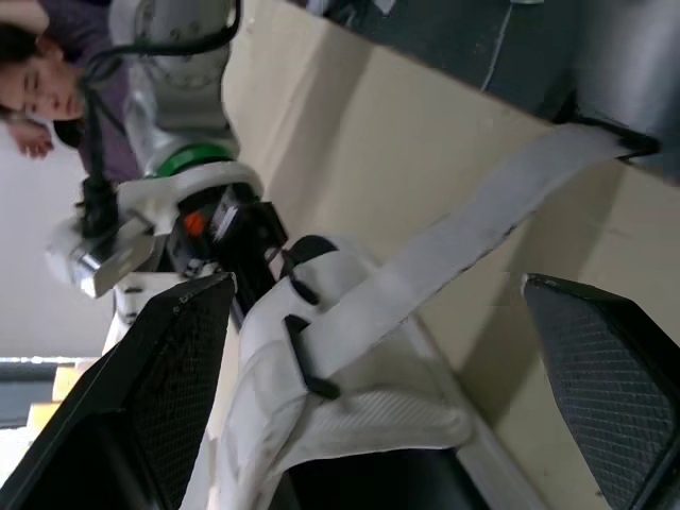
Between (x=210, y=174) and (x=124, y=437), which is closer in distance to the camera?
(x=124, y=437)

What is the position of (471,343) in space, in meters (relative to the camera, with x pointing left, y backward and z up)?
(-0.051, -0.163, -0.035)

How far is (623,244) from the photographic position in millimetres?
130

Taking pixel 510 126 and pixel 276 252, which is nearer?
pixel 510 126

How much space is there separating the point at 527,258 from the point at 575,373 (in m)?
0.078

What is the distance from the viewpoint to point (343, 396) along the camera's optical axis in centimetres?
13.7

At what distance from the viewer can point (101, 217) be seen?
190 millimetres

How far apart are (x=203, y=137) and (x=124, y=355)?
0.696 feet

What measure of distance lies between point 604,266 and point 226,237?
0.167 metres

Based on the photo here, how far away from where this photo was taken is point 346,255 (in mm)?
207

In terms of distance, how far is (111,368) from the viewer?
0.200 feet

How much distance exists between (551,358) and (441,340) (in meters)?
0.086

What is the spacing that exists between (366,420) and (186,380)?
8.2 centimetres

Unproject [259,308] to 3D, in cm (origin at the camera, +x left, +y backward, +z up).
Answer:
(3.6, -18.5, -2.4)

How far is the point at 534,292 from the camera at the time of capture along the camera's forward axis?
3.77 inches

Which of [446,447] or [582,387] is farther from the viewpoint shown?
[446,447]

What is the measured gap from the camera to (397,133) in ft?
0.735

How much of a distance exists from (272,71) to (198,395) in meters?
0.351

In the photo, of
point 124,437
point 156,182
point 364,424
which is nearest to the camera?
point 124,437

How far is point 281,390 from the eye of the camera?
0.440ft

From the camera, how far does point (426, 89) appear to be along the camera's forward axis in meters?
0.214

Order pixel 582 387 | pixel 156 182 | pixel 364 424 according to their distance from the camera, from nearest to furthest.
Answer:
1. pixel 582 387
2. pixel 364 424
3. pixel 156 182

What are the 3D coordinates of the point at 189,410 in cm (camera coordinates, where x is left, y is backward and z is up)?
(2.7, -7.3, -2.7)
